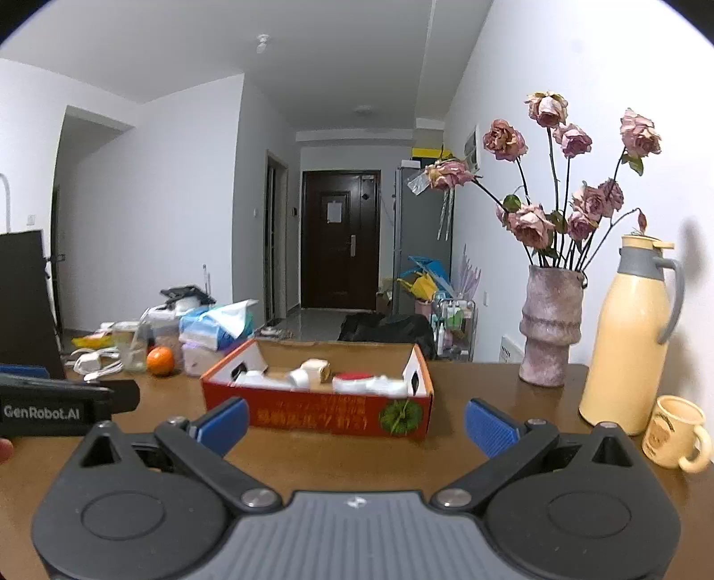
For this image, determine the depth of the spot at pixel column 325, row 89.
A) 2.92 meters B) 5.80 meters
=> A
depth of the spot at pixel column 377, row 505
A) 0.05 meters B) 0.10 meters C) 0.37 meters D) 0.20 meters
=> A
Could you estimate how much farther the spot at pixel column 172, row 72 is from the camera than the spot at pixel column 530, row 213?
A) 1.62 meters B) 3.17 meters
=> A
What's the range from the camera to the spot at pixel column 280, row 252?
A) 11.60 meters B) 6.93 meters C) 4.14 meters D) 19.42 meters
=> C
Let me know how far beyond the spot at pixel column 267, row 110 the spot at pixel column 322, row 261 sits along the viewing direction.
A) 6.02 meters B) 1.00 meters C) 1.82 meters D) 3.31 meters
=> C
